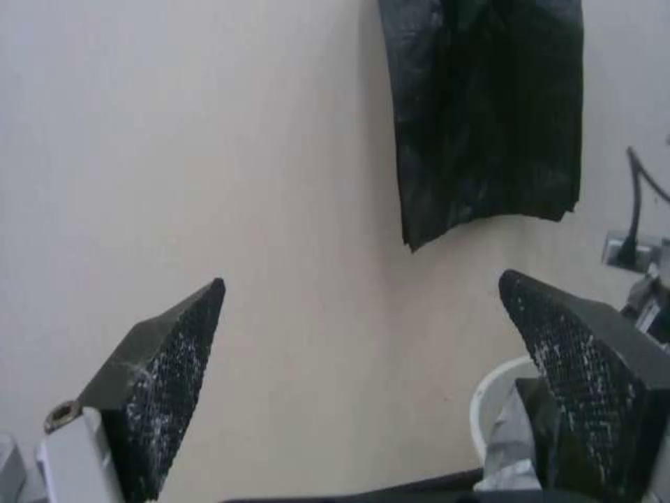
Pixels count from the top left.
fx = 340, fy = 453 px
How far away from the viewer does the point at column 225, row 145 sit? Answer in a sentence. The z-distance from the camera to the point at column 225, row 145 is 0.456 metres.
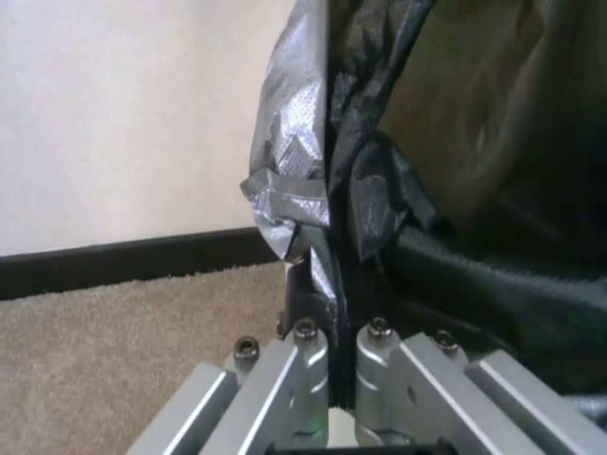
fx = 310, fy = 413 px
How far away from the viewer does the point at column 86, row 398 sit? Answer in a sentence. The z-distance from the camera to the point at column 86, row 398 is 0.329 metres.
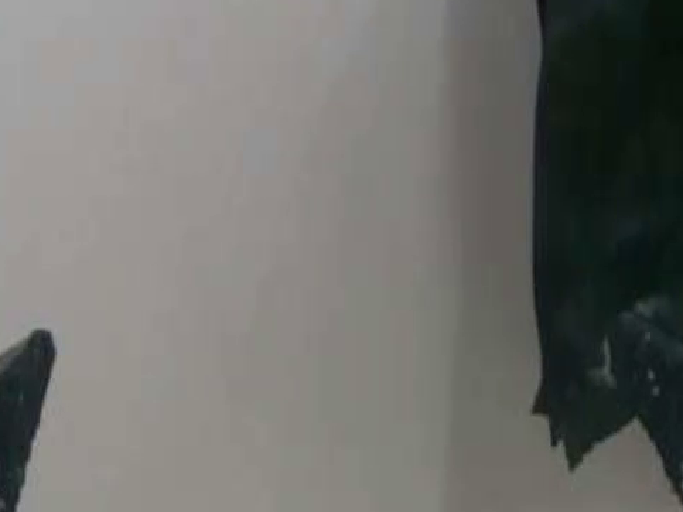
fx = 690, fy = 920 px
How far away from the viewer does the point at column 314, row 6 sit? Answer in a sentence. The z-distance from the camera to the point at column 314, row 6 is 0.407 metres.
